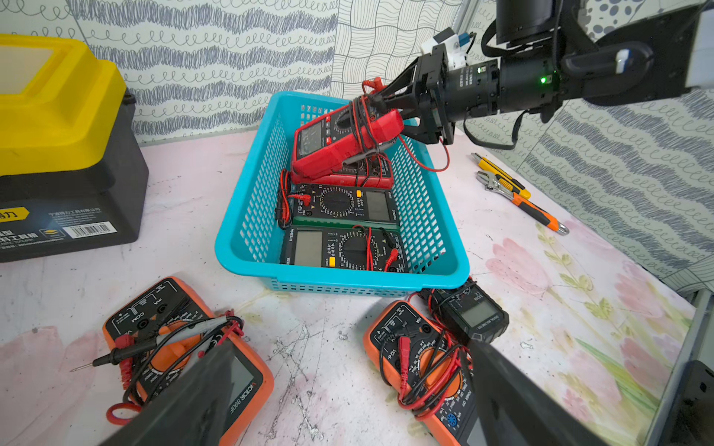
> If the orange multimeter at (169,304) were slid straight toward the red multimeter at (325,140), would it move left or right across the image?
Right.
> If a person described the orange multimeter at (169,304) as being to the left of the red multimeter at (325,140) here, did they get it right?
Yes.
